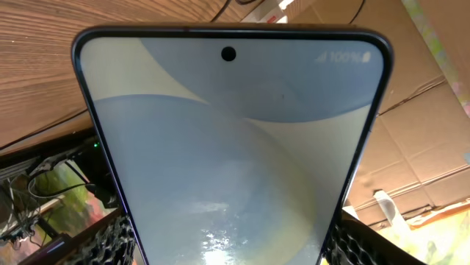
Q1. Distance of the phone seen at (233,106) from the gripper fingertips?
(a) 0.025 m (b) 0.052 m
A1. b

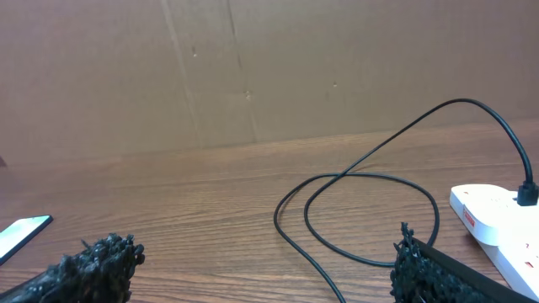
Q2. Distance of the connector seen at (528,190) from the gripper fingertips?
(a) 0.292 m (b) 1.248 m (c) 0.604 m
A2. a

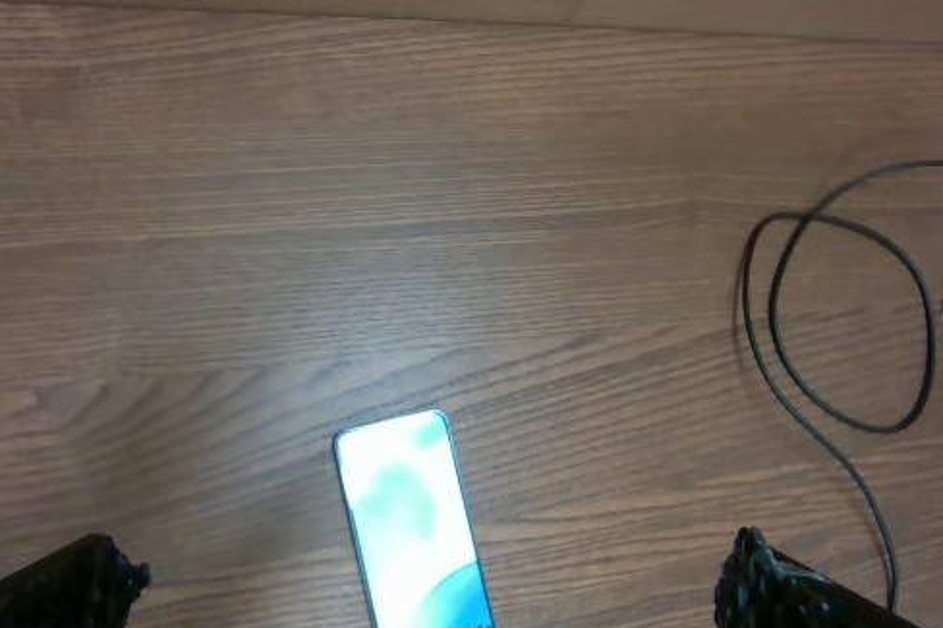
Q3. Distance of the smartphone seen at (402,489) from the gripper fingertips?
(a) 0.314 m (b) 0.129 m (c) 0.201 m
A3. a

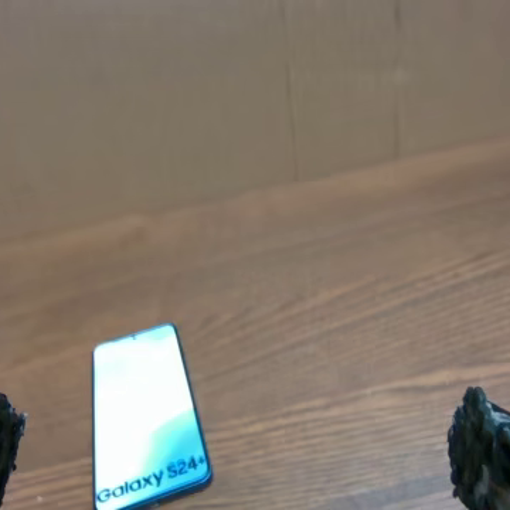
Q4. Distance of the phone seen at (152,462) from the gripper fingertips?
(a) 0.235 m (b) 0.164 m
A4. a

